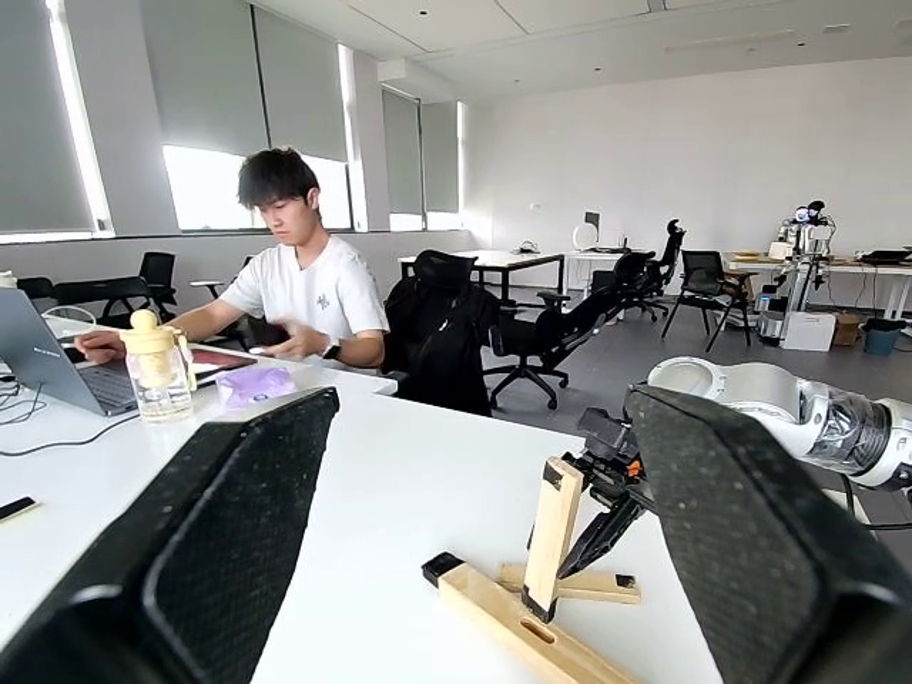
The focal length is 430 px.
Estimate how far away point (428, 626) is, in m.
0.37
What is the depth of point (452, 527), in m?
0.49
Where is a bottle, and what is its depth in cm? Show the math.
Pixel: (160, 366)
Edge pixels: (146, 309), (173, 419)
Size in the image = sqrt((173 - 146)**2 + (419 - 309)**2) = 113 px
Real size ~ 18.1 cm
Distance = focal length * real size / size in the image = 430 * 18.1 / 113 = 68.9 cm
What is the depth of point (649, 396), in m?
0.09
